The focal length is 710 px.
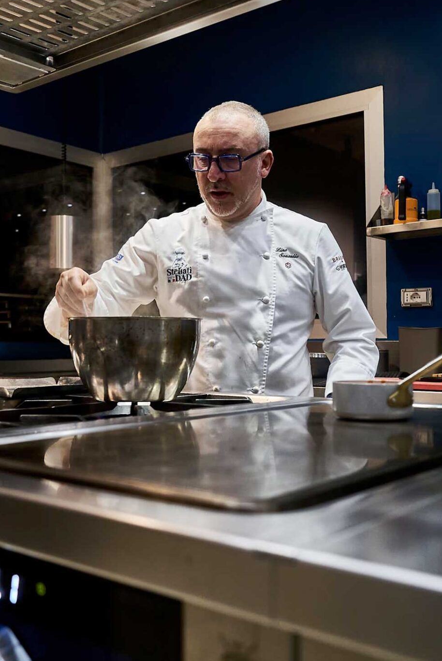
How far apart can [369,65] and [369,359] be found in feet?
7.47

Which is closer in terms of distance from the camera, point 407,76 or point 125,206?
point 407,76

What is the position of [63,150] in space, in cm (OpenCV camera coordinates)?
(-112, -128, 499)

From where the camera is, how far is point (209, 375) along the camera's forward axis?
200 centimetres

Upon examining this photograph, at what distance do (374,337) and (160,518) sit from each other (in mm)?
1861

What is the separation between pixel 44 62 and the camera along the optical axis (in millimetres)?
1726

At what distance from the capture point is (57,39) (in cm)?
163

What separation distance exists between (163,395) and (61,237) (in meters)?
3.27

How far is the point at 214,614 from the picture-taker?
1.33 ft

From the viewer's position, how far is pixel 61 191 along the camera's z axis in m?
5.06

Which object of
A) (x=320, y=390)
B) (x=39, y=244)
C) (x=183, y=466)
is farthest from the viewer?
(x=39, y=244)

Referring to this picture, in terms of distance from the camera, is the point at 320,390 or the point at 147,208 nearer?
the point at 320,390

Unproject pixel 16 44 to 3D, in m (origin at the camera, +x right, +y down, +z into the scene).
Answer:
(-0.48, -0.68, 1.66)

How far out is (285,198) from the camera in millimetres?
4196

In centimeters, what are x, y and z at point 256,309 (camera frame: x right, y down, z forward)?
(10, -6, 206)

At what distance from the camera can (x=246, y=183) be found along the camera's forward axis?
7.06ft

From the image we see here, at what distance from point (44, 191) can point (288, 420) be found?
4.37 metres

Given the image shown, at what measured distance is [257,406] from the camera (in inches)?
45.2

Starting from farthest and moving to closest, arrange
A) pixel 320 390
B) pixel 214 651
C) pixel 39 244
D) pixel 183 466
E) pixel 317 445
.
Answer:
pixel 39 244 > pixel 320 390 > pixel 317 445 > pixel 183 466 > pixel 214 651

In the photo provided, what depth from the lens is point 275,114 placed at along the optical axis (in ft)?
13.5

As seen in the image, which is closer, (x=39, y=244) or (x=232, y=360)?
(x=232, y=360)

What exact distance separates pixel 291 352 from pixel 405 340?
1550 mm

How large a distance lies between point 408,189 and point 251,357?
6.32 feet
